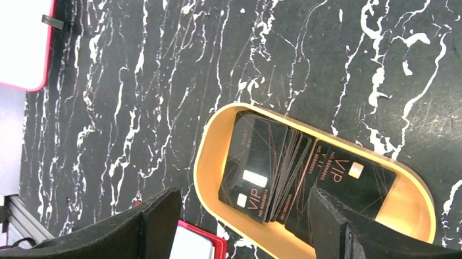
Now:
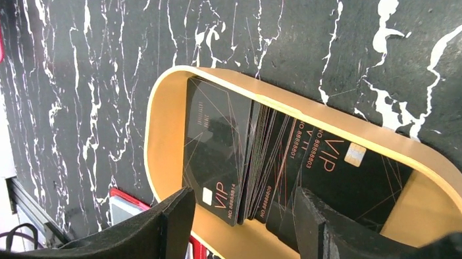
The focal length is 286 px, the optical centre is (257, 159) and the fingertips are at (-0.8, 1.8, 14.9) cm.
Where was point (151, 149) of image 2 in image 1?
[200, 163]
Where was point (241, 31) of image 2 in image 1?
[276, 84]
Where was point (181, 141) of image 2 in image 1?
[224, 158]
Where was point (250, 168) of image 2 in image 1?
[280, 178]
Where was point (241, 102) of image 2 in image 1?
[279, 130]
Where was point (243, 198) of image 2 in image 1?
[272, 201]
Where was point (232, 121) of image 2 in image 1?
[271, 143]
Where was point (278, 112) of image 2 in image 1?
[303, 139]
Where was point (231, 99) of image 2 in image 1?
[271, 128]
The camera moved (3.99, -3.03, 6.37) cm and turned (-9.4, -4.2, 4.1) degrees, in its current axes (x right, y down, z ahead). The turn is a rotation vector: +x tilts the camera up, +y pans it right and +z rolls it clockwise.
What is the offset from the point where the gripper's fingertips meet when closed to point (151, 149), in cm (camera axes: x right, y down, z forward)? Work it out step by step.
Match in image 1: (200, 163)
Lens distortion: small
Without the rotation = (200, 163) rotated by (9.4, 4.2, -4.1) degrees = (220, 119)
Parallax in x = 220 - 151 = 69 px
Pixels from centre = 220 - 257 = -37 px
Depth = (focal length · move right - pixels from centre · move ahead) / parallax = (286 · 3.99 - (-37) · 6.37) / 69 = (1141.14 - (-235.69)) / 69 = 1376.83 / 69 = 20.0 cm
Right of the camera = (x - centre x) · depth / focal length = (151 - 257) · 20.0 / 286 = -7.4 cm
Down from the camera = (y - centre y) · depth / focal length = (149 - 159) · 20.0 / 286 = -0.7 cm
From the fingertips = (right, down, depth) - fingertips = (-7.4, -0.7, 20.0) - (-0.8, 1.8, 14.9) = (-6.6, -2.5, 5.1) cm
Between the fingers? no
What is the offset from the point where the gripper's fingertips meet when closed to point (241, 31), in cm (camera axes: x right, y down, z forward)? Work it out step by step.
Match in image 1: (276, 84)
Lens distortion: small
Without the rotation = (276, 84) rotated by (9.4, 4.2, -4.1) degrees = (291, 28)
Parallax in x = 291 - 241 = 50 px
Pixels from centre = 291 - 257 = 34 px
Depth = (focal length · move right - pixels from centre · move ahead) / parallax = (286 · 3.99 - 34 · 6.37) / 50 = (1141.14 - 216.58) / 50 = 924.56 / 50 = 18.5 cm
Right of the camera = (x - centre x) · depth / focal length = (241 - 257) · 18.5 / 286 = -1.0 cm
Down from the camera = (y - centre y) · depth / focal length = (31 - 159) · 18.5 / 286 = -8.3 cm
From the fingertips = (right, down, depth) - fingertips = (-1.0, -8.3, 18.5) - (-0.8, 1.8, 14.9) = (-0.2, -10.1, 3.6) cm
Between the fingers? no
